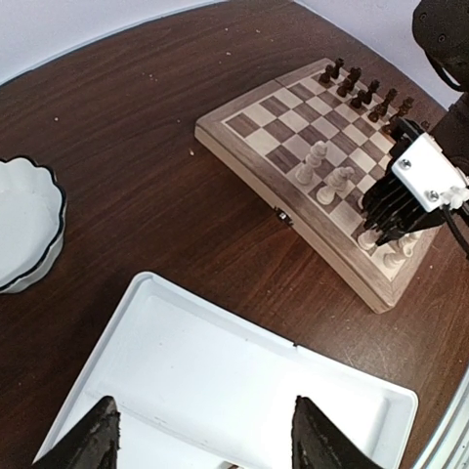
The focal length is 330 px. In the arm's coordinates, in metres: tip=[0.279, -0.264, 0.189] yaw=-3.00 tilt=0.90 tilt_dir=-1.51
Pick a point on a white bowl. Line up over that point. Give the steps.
White bowl: pixel (0, 234)
Where the gripper would land: (184, 405)
Offset right in the picture ≈ -0.190 m
Offset up in the picture ≈ 0.141 m
Picture right, in the arm's axes = (cos(yaw), sin(yaw)) = (cos(-3.00), sin(-3.00)) = (-0.990, -0.141)
Picture up, in the arm's axes = (-sin(yaw), cos(yaw)) = (0.141, -0.990)
Move = offset right · picture right + offset up · picture up = -0.190 · (-0.990, -0.141) + 0.141 · (0.141, -0.990) = (0.208, -0.113) m
Goal = tip + move = (0.279, -0.264) + (0.208, -0.113) = (0.487, -0.377) m
Distance to move = √(0.208² + (-0.113)²) = 0.237 m
Lined up before moving (within 0.02 m)? 0.237 ≥ 0.02, so no
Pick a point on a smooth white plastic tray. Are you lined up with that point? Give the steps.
Smooth white plastic tray: pixel (206, 385)
Where the gripper would land: (184, 405)
Offset right in the picture ≈ 0.019 m
Offset up in the picture ≈ 0.018 m
Picture right, in the arm's axes = (cos(yaw), sin(yaw)) = (cos(-3.00), sin(-3.00)) = (-0.990, -0.141)
Picture up, in the arm's axes = (-sin(yaw), cos(yaw)) = (0.141, -0.990)
Move = offset right · picture right + offset up · picture up = 0.019 · (-0.990, -0.141) + 0.018 · (0.141, -0.990) = (-0.016, -0.020) m
Goal = tip + move = (0.279, -0.264) + (-0.016, -0.020) = (0.263, -0.284) m
Distance to move = √((-0.016)² + (-0.020)²) = 0.026 m
Lined up (within 0.02 m)? 0.026 ≥ 0.02, so no
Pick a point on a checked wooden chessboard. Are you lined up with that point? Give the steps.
Checked wooden chessboard: pixel (263, 132)
Where the gripper would land: (184, 405)
Offset right in the picture ≈ 0.078 m
Offset up in the picture ≈ 0.279 m
Picture right, in the arm's axes = (cos(yaw), sin(yaw)) = (cos(-3.00), sin(-3.00)) = (-0.990, -0.141)
Picture up, in the arm's axes = (-sin(yaw), cos(yaw)) = (0.141, -0.990)
Move = offset right · picture right + offset up · picture up = 0.078 · (-0.990, -0.141) + 0.279 · (0.141, -0.990) = (-0.038, -0.287) m
Goal = tip + move = (0.279, -0.264) + (-0.038, -0.287) = (0.241, -0.551) m
Distance to move = √((-0.038)² + (-0.287)²) = 0.290 m
Lined up (within 0.02 m)? 0.290 ≥ 0.02, so no
